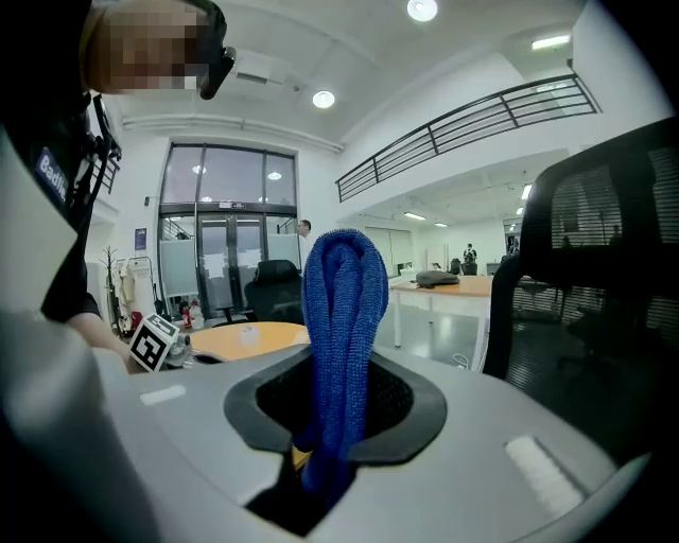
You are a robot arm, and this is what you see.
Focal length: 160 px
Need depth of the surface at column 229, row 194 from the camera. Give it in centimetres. I'd estimate 346.1 cm.
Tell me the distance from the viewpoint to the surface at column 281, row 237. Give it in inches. I'd say 169.2 in.
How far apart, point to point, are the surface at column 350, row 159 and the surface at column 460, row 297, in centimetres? Roughly 479.6 cm.
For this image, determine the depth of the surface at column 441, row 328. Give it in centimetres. 209.9 cm from the camera.
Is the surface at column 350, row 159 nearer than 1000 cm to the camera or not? Yes
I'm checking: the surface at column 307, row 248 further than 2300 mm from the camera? Yes
